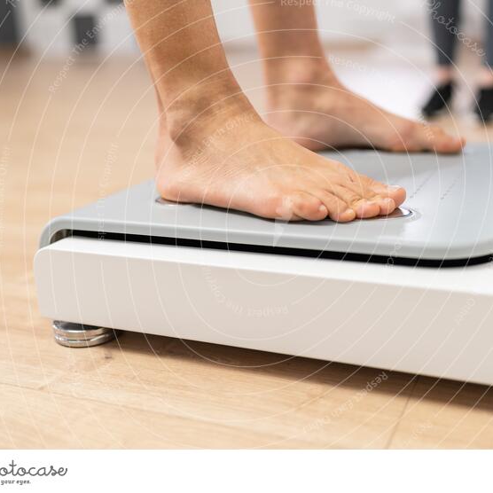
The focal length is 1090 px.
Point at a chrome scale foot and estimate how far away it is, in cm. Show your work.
Location: (81, 334)
Opposite edges: (53, 332), (113, 337)
Apparent span = sqrt((113 - 53)^2 + (337 - 332)^2) = 60 px
Actual span: about 5.6 cm
Depth = focal length * actual span / apparent span = 1090 * 5.6 / 60 = 101.7 cm
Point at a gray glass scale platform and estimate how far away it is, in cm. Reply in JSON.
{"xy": [413, 233], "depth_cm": 91.6}
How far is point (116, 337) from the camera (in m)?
1.02
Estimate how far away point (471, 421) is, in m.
0.88
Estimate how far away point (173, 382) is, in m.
0.94
